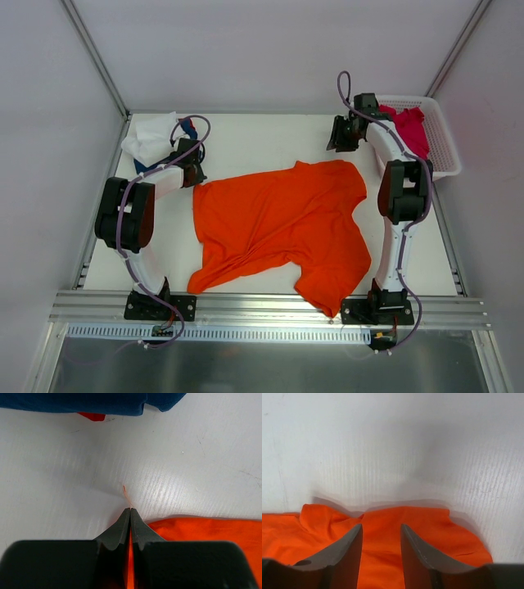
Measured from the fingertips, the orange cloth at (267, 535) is 246 mm away.
